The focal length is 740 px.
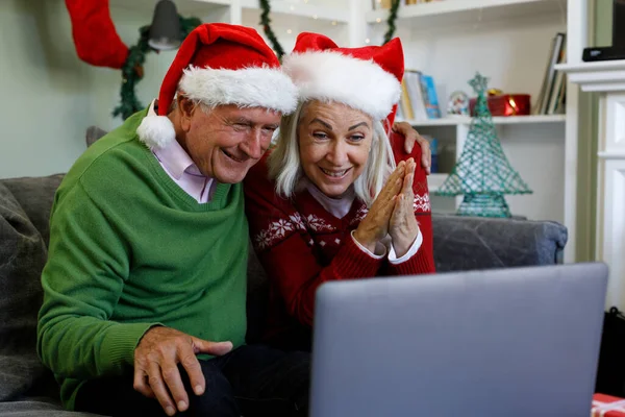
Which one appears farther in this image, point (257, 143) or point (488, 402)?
point (257, 143)

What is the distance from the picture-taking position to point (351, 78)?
151 cm

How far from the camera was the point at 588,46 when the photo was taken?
10.2 ft

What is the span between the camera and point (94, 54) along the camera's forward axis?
114 inches

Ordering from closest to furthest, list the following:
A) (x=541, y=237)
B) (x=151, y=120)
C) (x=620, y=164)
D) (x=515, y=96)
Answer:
(x=151, y=120)
(x=541, y=237)
(x=620, y=164)
(x=515, y=96)

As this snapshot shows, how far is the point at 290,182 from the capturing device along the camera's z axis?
5.01 feet

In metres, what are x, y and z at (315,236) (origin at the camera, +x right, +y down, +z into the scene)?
(0.01, 0.06, 1.59)

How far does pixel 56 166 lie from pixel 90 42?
586mm

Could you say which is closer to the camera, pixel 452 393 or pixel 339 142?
pixel 452 393

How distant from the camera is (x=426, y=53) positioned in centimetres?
384

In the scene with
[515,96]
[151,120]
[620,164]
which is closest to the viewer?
[151,120]

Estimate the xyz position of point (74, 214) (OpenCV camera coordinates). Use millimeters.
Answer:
(-386, 9, 1206)

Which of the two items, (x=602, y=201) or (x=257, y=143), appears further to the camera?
(x=602, y=201)

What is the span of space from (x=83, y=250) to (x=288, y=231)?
470 mm

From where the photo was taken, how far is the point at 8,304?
1.40 metres

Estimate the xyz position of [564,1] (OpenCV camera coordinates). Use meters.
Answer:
(1.08, -0.89, 3.19)

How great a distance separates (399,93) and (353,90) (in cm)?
18

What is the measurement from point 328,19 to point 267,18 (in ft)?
1.34

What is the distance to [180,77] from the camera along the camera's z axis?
139 cm

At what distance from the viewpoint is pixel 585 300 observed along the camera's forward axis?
2.62 ft

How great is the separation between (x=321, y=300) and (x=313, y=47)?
107cm

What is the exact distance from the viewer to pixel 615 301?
8.80 feet

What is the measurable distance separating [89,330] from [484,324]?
2.04ft
